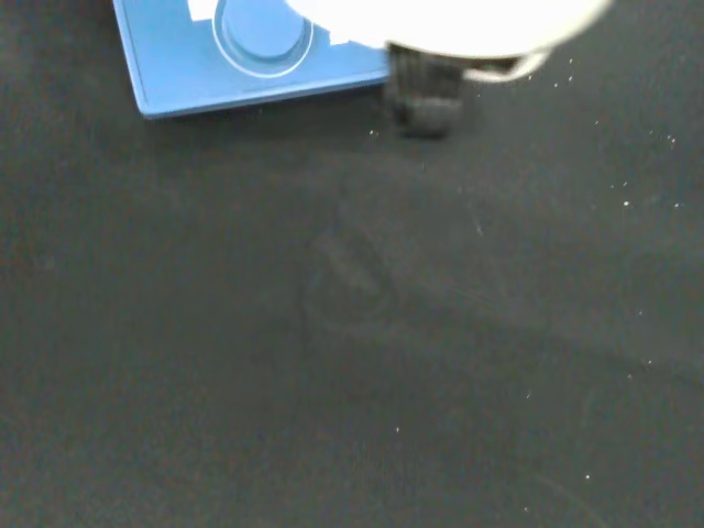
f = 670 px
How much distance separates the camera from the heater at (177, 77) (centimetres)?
Its depth is about 28.0 cm.

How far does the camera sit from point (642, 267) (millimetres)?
I'd say 318 mm.

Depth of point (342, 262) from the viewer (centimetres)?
I'd say 30.0 cm.

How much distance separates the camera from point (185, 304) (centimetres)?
Estimated at 28.7 cm.

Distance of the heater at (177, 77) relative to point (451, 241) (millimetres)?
They're about 139 mm apart.

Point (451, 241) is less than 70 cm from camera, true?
yes

